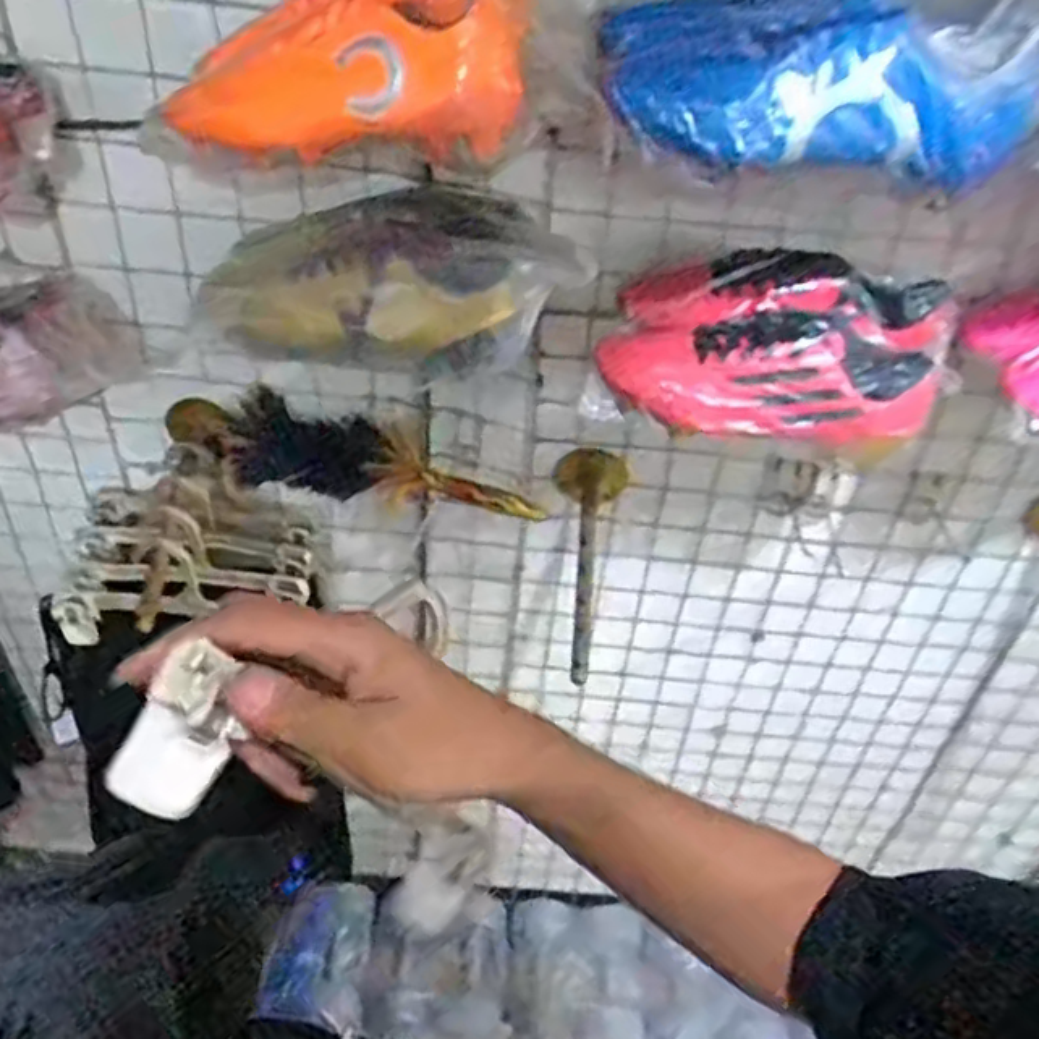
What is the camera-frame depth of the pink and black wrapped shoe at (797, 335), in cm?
74.8
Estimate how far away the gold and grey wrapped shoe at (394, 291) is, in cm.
74.4
